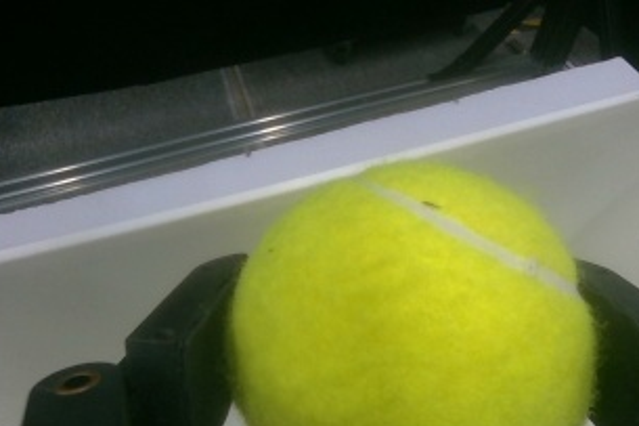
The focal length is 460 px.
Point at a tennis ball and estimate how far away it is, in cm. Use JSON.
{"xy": [411, 338], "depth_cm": 6.8}
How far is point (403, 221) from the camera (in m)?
0.074
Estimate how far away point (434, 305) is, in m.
0.069
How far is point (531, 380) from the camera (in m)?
0.070
